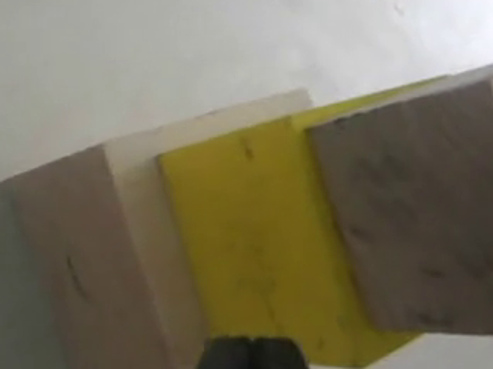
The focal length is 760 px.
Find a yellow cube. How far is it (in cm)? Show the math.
Location: (263, 250)
Endpoints: (296, 114), (359, 367)
Span in the image = √((359 − 296)² + (367 − 114)²) = 261 px
True span ≈ 5.9 cm
Distance = focal length × true span / span in the image = 760 × 5.9 / 261 = 17.2 cm
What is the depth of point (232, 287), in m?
0.202
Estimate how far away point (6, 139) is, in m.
0.273
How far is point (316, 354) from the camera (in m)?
0.181
